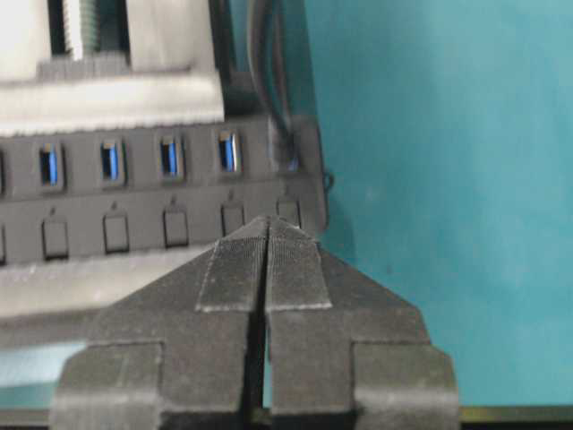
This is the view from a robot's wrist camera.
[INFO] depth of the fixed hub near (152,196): 207 millimeters
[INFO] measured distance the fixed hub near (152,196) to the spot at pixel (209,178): 21 millimeters
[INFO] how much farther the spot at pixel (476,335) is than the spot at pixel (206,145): 62 millimeters
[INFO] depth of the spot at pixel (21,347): 209 millimeters
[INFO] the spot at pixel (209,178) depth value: 210 millimeters
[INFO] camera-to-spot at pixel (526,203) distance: 283 millimeters
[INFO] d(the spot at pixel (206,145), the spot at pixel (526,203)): 164 millimeters
